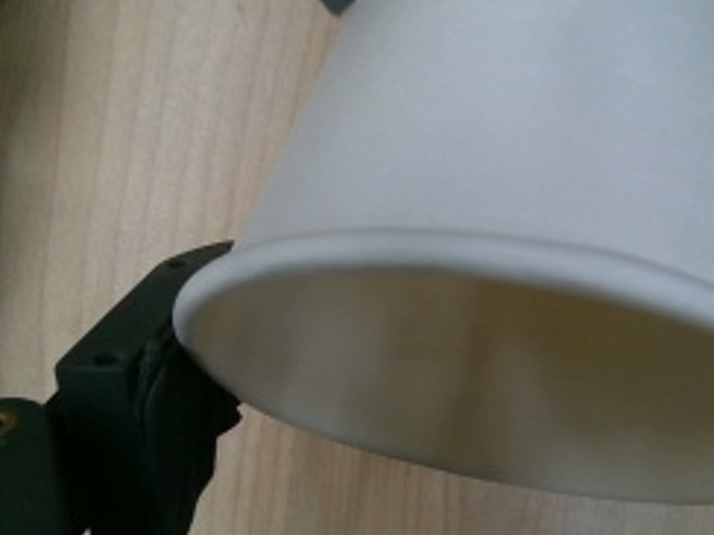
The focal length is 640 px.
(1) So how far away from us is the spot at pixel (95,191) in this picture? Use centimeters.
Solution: Approx. 16.2 cm
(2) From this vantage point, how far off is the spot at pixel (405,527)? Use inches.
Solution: Approx. 6.1 in
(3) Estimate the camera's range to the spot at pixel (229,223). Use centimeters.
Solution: Approx. 16.2 cm
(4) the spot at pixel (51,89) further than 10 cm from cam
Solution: Yes
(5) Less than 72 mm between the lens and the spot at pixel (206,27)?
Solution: No
